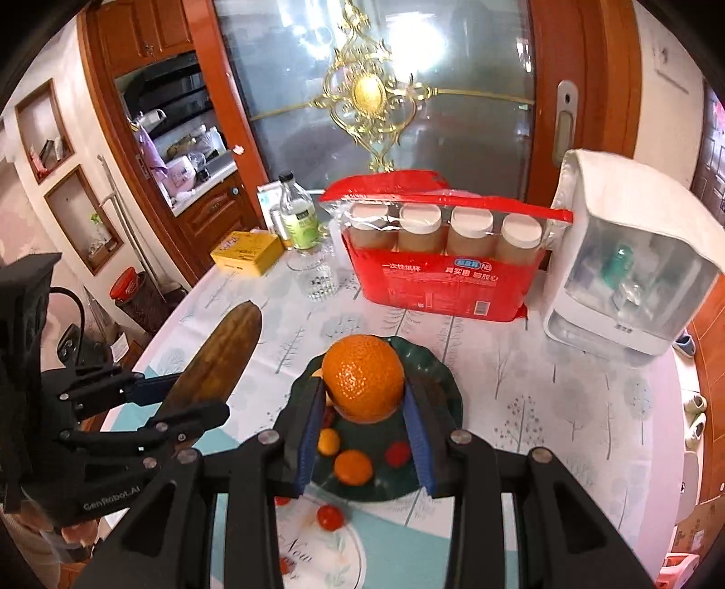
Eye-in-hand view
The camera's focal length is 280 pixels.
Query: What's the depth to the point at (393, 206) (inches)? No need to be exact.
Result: ~13 in
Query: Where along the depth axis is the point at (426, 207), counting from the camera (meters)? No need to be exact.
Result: ~0.33 m
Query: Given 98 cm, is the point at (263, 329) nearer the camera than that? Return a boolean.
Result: true
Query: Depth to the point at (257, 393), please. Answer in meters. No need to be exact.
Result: ~0.42 m
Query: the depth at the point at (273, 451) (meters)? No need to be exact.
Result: ~0.07 m
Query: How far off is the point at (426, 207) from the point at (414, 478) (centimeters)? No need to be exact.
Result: ~33 cm
